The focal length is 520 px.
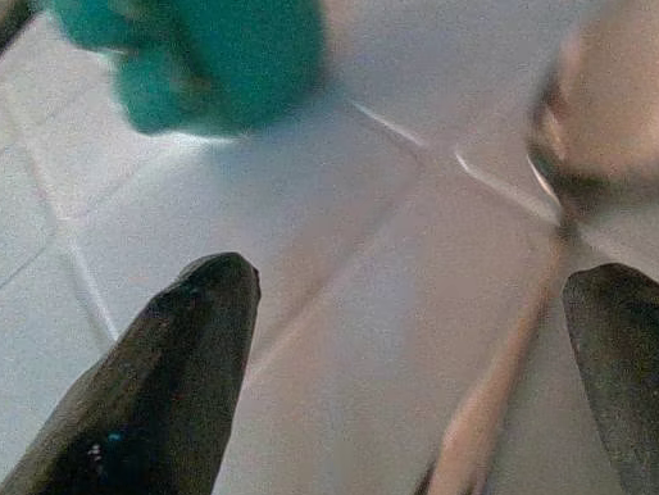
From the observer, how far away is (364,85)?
180 millimetres

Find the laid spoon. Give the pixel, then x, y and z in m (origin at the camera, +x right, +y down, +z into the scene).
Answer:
[623, 78], at (0.070, -0.040, 0.120)

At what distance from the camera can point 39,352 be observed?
6.08 inches

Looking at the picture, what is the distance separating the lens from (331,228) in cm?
14.4

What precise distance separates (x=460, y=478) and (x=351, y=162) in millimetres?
96

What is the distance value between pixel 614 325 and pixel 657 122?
0.062 m

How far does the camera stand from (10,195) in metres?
0.217

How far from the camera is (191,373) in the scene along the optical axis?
7.0 cm

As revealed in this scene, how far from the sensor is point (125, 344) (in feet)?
0.231

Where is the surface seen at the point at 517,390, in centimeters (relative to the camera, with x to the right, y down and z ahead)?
(3.7, 2.8, 10.0)

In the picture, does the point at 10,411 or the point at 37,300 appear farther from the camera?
the point at 37,300

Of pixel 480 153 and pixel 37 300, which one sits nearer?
pixel 480 153

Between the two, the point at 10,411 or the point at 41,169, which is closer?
the point at 10,411

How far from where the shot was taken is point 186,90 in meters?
0.151

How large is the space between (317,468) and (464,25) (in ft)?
0.506

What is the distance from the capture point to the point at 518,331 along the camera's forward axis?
0.107 meters

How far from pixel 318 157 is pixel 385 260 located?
5.0 cm

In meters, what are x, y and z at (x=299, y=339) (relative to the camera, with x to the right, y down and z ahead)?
(-0.007, 0.022, 0.125)
